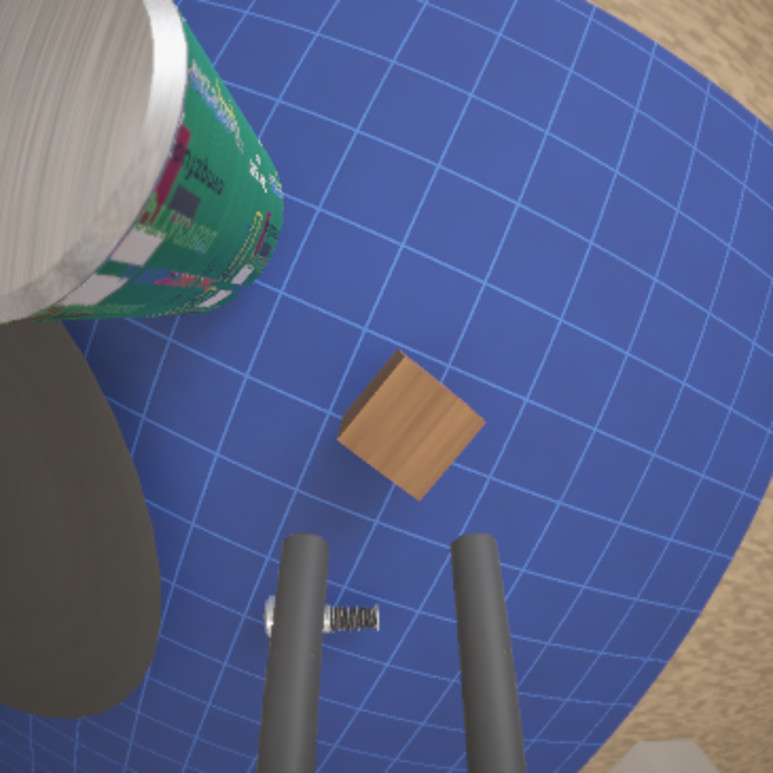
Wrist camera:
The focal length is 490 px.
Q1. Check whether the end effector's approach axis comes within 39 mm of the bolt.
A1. no

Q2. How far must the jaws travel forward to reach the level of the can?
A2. approximately 7 mm

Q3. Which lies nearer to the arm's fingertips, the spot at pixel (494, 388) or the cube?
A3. the cube

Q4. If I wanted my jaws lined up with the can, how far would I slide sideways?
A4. left 47 mm

